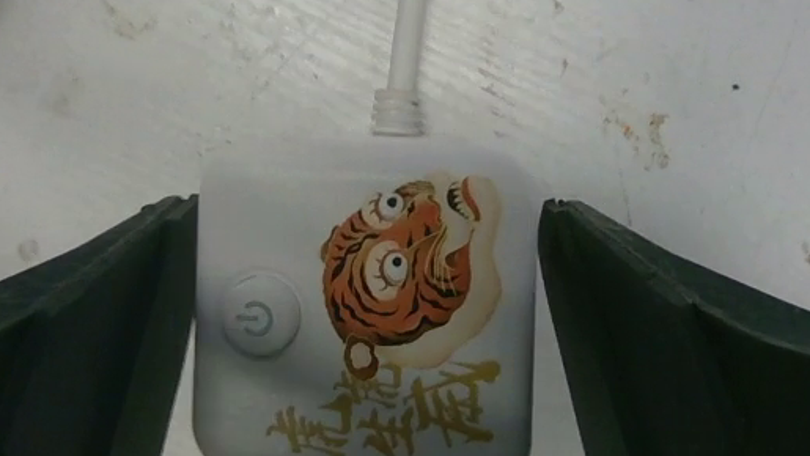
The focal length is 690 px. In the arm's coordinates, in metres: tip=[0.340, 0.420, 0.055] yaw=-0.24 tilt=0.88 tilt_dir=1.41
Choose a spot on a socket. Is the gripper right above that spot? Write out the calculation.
Socket: pixel (364, 326)
Spot straight below the gripper: (369, 211)
Offset right in the image ~ 0.004 m
Offset up in the image ~ -0.013 m
Image right, in the arm's axes = (cos(yaw), sin(yaw)) = (cos(-0.24), sin(-0.24)) = (0.971, -0.238)
Image up, in the arm's axes = (-sin(yaw), cos(yaw)) = (0.238, 0.971)
Move = offset right * image right + offset up * image up = 0.004 * (0.971, -0.238) + (-0.013) * (0.238, 0.971) = (0.001, -0.014) m
Target = tip + move = (0.340, 0.420) + (0.001, -0.014) = (0.341, 0.406) m
Distance to move = sqrt(0.001**2 + (-0.014)**2) = 0.014 m
Lined up (within 0.02 m)? 0.014 < 0.02, so yes
